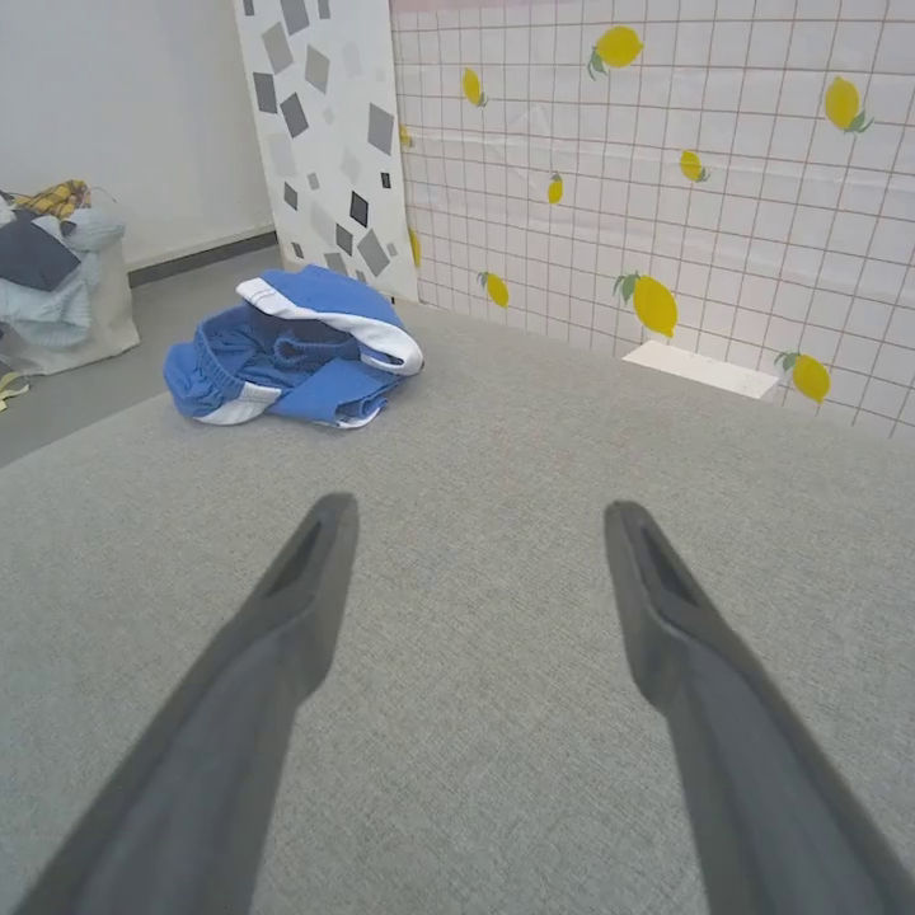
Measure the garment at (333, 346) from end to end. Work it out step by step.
Physical span ≈ 16.1 cm
Edge pixels: (190, 342), (420, 349)
Span in pixels = √((420 − 190)² + (349 − 342)²) = 230 px
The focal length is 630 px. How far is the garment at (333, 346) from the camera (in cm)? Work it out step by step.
Depth = focal length × physical span / span in pixels = 630 × 16.1 / 230 = 44.1 cm
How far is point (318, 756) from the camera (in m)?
0.252
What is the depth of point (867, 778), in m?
0.221
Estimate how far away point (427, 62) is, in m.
1.089
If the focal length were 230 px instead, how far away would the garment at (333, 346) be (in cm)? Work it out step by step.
Depth = focal length × physical span / span in pixels = 230 × 16.1 / 230 = 16.1 cm
